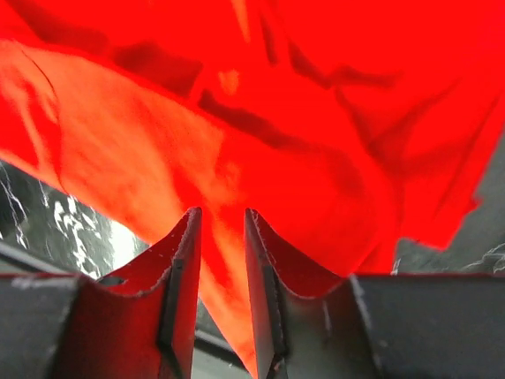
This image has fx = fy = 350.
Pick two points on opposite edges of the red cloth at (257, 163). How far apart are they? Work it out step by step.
Physical span ≈ 29.0 cm
Opposite edges: (14, 163), (486, 163)
Apparent span = 486 - 14 = 472 px
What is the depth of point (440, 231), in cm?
19.1
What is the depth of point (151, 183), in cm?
20.8
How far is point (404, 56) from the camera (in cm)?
16.3
